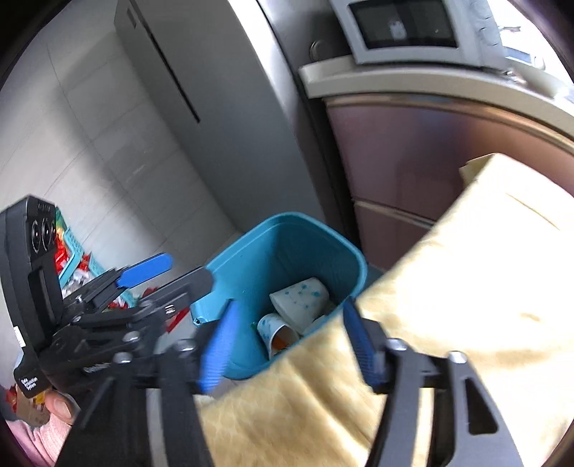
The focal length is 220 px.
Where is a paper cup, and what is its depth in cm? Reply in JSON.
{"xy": [300, 304], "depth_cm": 34.0}
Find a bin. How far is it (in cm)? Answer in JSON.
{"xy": [290, 248], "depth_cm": 35.4}
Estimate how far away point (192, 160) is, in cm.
112.5
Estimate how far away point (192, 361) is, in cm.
6.6
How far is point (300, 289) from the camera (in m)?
0.362
